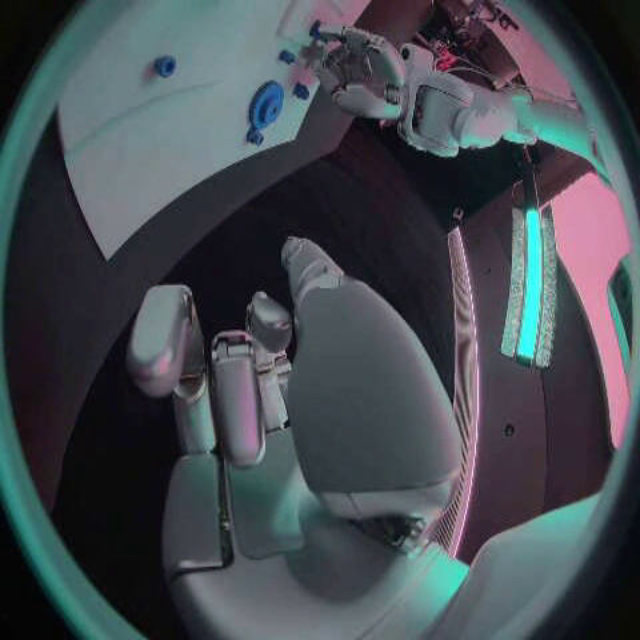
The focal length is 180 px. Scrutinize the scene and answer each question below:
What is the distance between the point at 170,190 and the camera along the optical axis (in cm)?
15.0

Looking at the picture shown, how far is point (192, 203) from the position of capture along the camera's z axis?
20.9 cm

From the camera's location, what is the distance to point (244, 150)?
227mm

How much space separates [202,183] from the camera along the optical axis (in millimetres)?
200

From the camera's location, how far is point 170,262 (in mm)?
239
